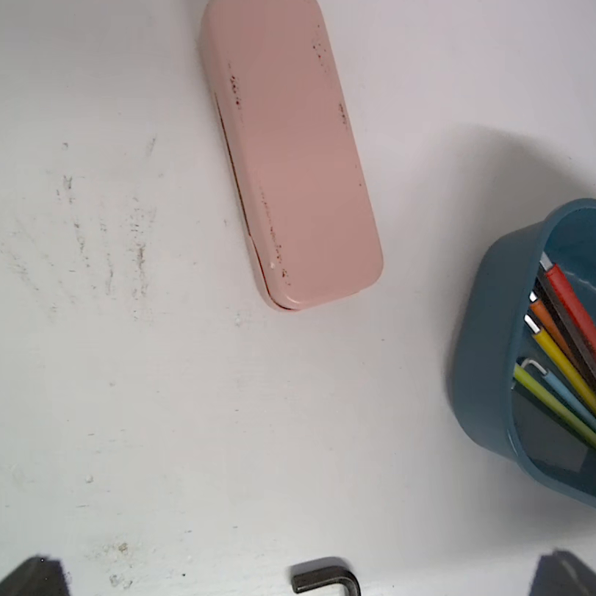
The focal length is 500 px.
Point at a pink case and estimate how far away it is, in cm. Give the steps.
Position in the image: (269, 62)
Endpoints: (231, 159), (350, 128)
Apparent span = sqrt((350 - 231)**2 + (159 - 128)**2) = 123 px
True span ~ 7.0 cm
Depth = focal length * true span / apparent span = 500 * 7.0 / 123 = 28.5 cm
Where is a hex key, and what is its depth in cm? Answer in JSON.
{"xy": [333, 574], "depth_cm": 29.1}
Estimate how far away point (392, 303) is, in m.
0.321
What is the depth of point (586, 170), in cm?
39.4
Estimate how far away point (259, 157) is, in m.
0.263
